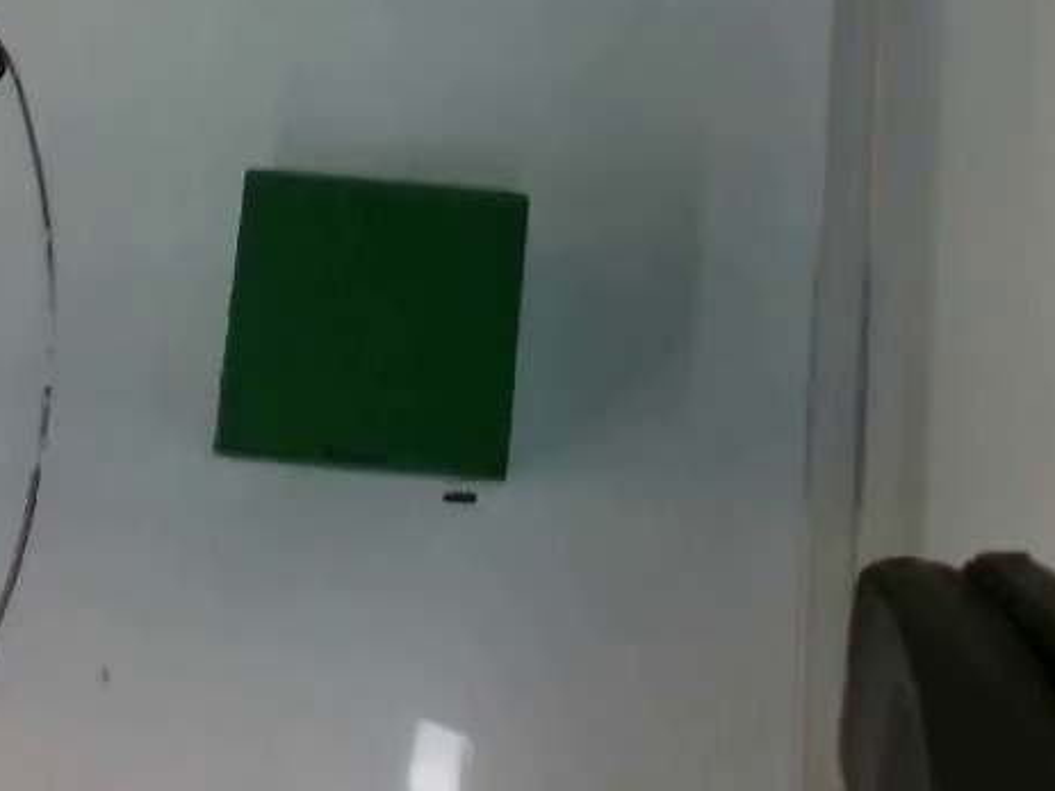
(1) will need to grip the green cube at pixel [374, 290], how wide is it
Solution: Best guess: 4.8cm.
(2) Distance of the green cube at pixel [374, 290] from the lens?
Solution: Somewhere near 23.4cm.
